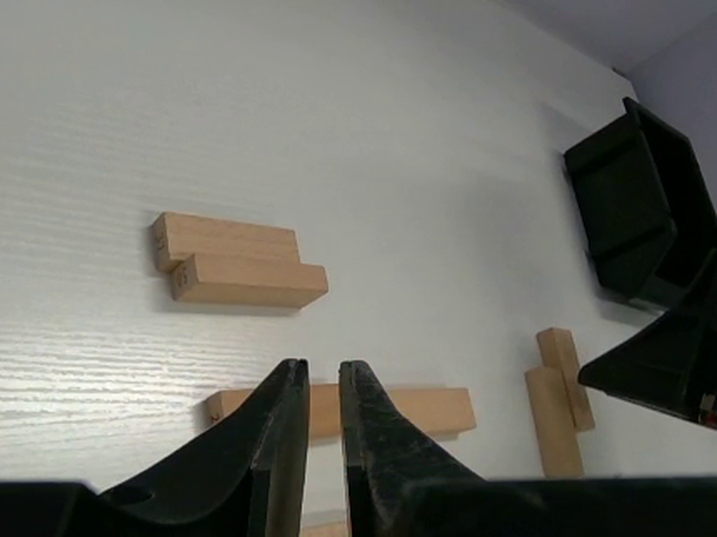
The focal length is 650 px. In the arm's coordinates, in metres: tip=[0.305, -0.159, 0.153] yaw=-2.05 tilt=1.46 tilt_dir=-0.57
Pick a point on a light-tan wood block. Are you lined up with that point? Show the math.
Light-tan wood block: at (554, 341)
Where the gripper would land if lowered straight down: (98, 497)
Error right in the picture ≈ 0.300 m
Error up in the picture ≈ 0.154 m
Picture right, in the arm's axes = (cos(yaw), sin(yaw)) = (cos(-2.05), sin(-2.05)) = (-0.461, -0.887)
Picture up, in the arm's axes = (-sin(yaw), cos(yaw)) = (0.887, -0.461)
Move = error right × picture right + error up × picture up = 0.300 × (-0.461, -0.887) + 0.154 × (0.887, -0.461) = (-0.002, -0.337) m
New position = tip + move = (0.305, -0.159) + (-0.002, -0.337) = (0.303, -0.496) m
Distance to move = √((-0.002)² + (-0.337)²) = 0.337 m
Lined up (within 0.02 m)? 0.337 ≥ 0.02, so no
